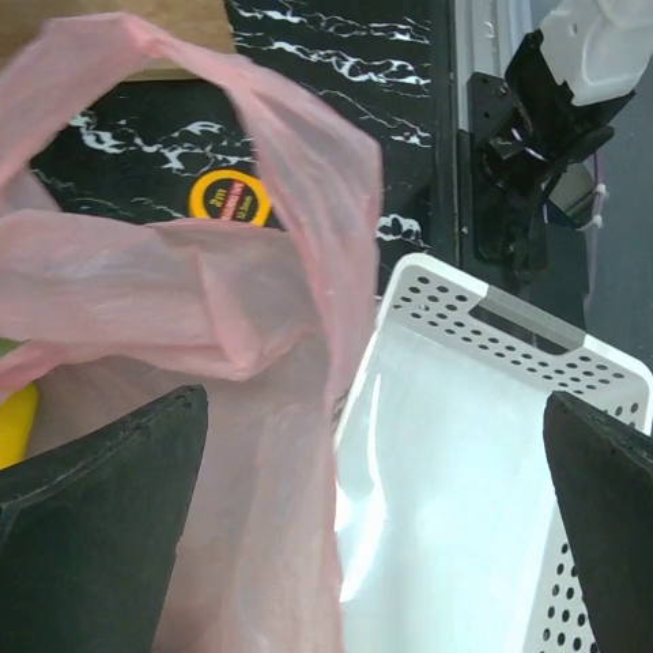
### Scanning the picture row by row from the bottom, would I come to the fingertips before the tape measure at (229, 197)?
Yes.

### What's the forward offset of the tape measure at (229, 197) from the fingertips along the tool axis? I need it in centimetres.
27 centimetres along the approach axis.

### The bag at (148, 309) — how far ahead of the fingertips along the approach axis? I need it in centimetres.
Approximately 8 centimetres.

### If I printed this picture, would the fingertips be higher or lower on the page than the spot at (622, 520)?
In the picture, the fingertips appear higher than the spot at (622, 520).

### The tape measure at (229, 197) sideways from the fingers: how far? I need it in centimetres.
Should be 11 centimetres left.

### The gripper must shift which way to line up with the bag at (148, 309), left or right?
Going by the photo, left.

